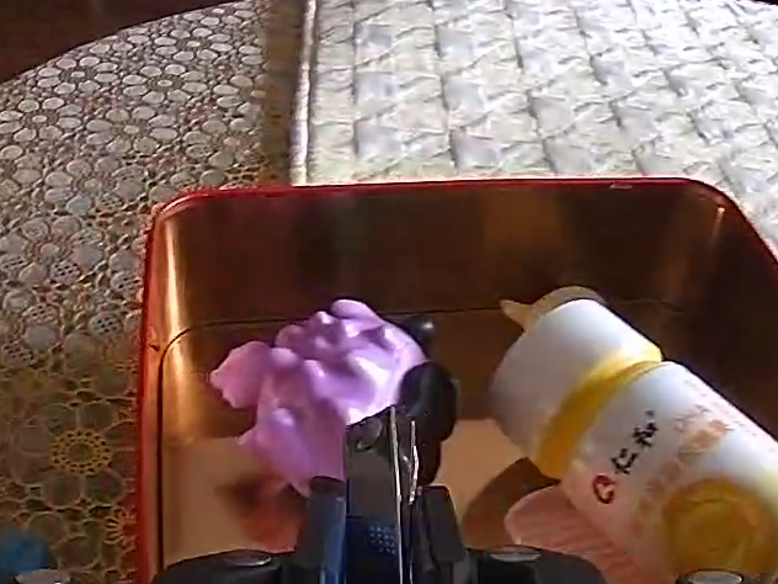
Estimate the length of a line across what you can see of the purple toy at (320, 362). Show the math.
Real size ≈ 4.8 cm
Endpoints: (255, 454), (363, 304)
Apparent size = √((363 − 255)² + (454 − 304)²) = 185 px
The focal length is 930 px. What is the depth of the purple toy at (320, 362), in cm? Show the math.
Distance from the camera = focal length × real size / apparent size = 930 × 4.8 / 185 = 24.1 cm
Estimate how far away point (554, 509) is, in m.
0.242
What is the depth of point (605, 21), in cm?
51.4
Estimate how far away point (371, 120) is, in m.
0.417
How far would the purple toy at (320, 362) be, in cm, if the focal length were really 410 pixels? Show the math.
Distance from the camera = focal length × real size / apparent size = 410 × 4.8 / 185 = 10.6 cm
